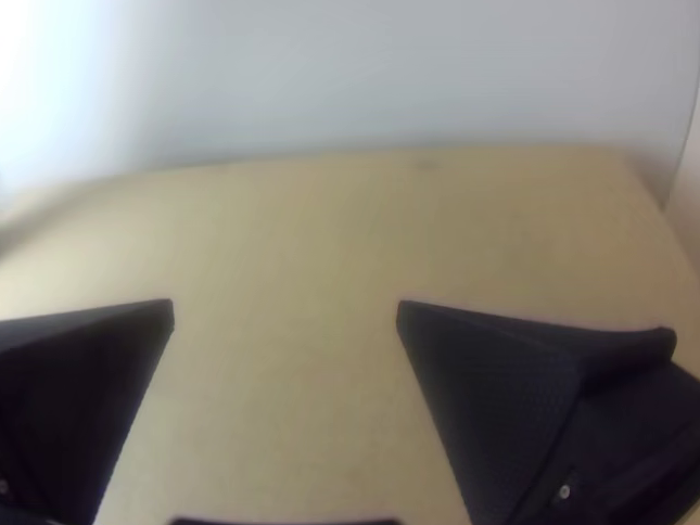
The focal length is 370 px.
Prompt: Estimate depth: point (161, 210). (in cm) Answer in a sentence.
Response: The estimated depth of point (161, 210) from the camera is 48.0cm.

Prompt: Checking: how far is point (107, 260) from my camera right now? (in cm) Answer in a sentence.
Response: Looking through the camera, point (107, 260) is about 42.0cm away.

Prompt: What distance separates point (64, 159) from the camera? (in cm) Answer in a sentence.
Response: The range from the camera to point (64, 159) is 70.4cm.

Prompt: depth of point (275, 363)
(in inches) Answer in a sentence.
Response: In this image, the depth of point (275, 363) is roughly 12.0in.

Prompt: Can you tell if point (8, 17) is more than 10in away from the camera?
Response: Yep.

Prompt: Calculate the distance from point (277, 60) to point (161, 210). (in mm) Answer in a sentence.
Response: The actual distance between point (277, 60) and point (161, 210) is close to 297mm.

